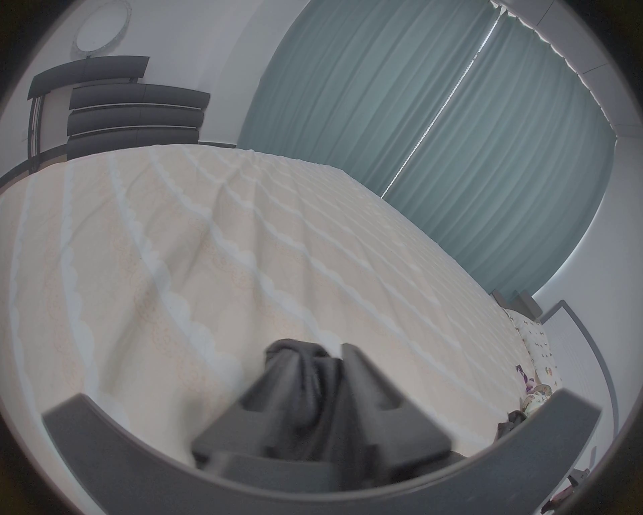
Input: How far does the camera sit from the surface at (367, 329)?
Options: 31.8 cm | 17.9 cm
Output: 17.9 cm
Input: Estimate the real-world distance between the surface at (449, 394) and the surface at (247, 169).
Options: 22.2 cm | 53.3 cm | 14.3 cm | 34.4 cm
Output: 53.3 cm
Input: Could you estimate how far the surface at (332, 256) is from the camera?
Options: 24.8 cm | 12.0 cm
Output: 24.8 cm
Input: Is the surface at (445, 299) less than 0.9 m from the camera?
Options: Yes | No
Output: Yes
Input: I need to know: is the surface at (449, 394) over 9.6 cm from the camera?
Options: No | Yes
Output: Yes
